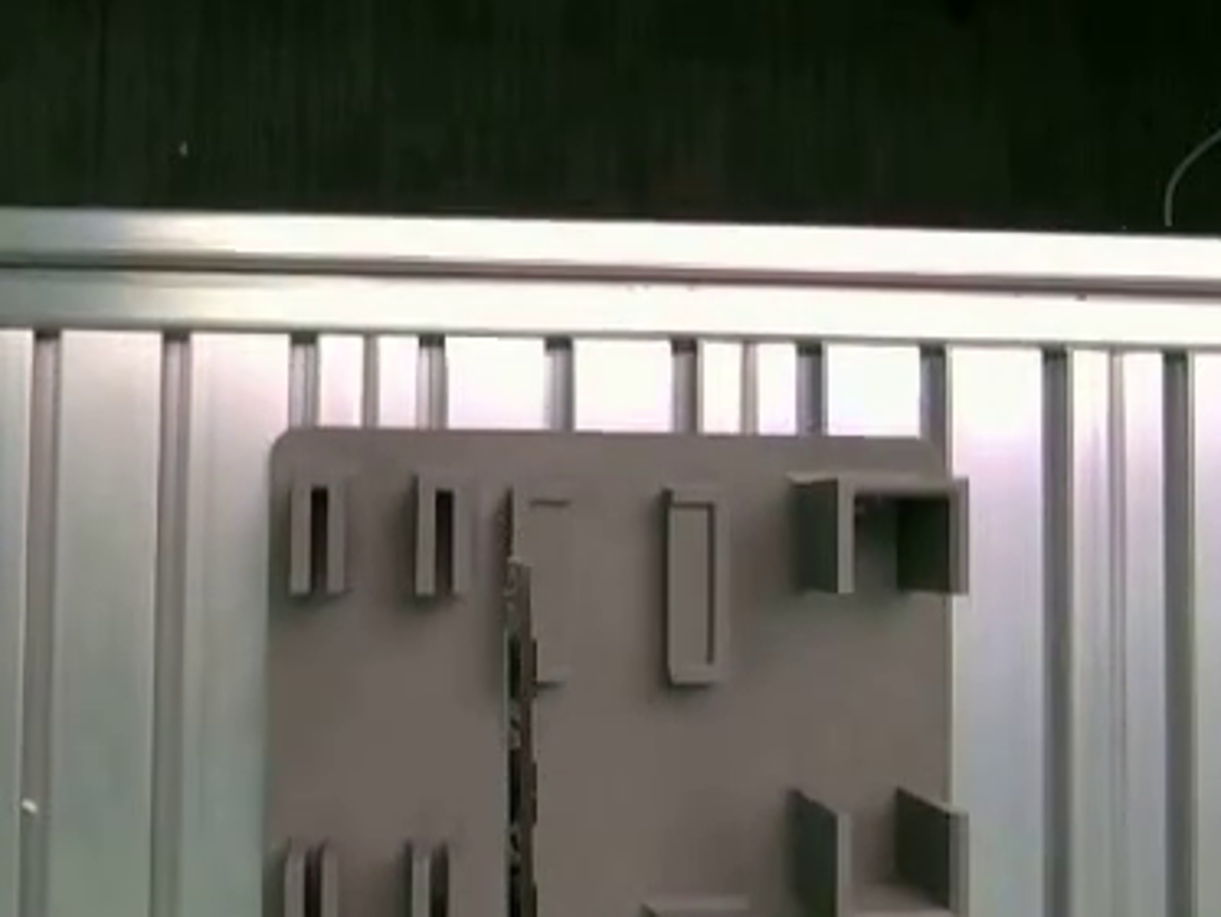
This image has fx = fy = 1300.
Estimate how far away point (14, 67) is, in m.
1.22
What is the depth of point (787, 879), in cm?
39.3
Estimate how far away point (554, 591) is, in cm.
39.0
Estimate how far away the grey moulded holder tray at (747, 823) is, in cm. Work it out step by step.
Physical size ≈ 20.6 cm
Opposite edges: (269, 782), (944, 791)
Size in the image = √((944 - 269)² + (791 - 782)²) = 675 px
Depth = focal length · physical size / size in the image = 1300 · 20.6 / 675 = 39.7 cm
